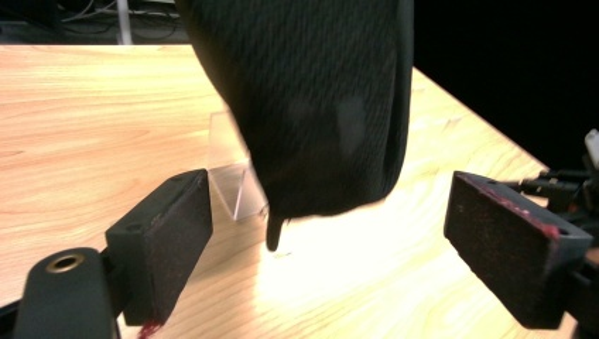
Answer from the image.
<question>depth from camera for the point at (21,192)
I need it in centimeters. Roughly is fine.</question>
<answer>24 centimeters</answer>
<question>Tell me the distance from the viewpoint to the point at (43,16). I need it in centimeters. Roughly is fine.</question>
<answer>145 centimeters</answer>
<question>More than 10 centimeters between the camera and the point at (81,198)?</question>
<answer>yes</answer>
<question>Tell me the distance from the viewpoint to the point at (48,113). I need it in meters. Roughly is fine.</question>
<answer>0.31 meters</answer>
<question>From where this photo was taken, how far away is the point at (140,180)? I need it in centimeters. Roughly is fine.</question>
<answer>34 centimeters</answer>
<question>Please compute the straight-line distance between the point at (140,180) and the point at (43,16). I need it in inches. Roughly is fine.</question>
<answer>67 inches</answer>
